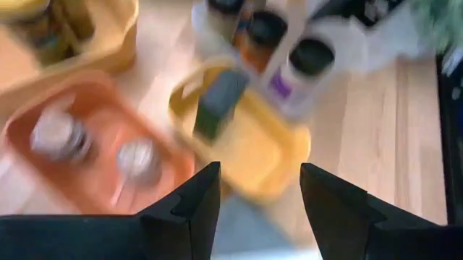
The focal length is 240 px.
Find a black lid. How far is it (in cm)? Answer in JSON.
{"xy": [312, 55], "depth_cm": 23.9}
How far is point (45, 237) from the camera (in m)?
0.04
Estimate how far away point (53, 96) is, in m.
0.22
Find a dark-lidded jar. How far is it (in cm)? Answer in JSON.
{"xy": [27, 16], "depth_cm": 19.6}
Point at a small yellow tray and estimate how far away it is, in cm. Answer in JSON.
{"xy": [261, 147], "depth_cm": 30.8}
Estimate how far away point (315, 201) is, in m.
0.09
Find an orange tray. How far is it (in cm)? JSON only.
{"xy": [87, 183], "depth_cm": 24.4}
